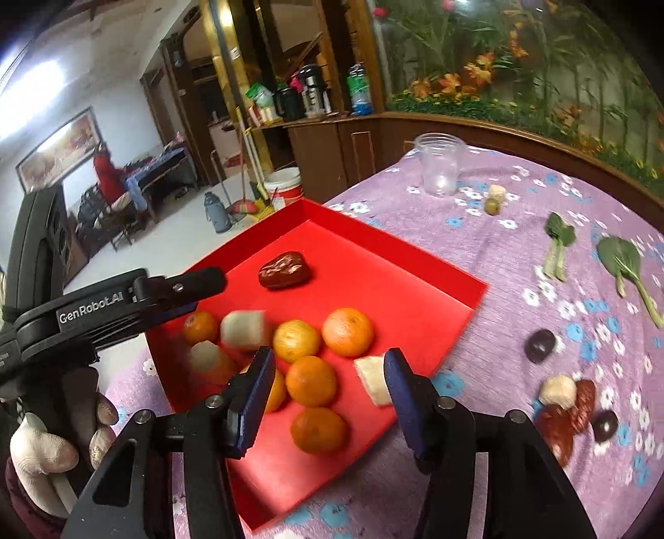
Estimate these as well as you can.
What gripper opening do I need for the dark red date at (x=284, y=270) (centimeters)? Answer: 3.2
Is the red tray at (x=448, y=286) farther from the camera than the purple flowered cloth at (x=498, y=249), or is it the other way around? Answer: purple flowered cloth
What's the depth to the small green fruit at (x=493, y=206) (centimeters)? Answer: 28.3
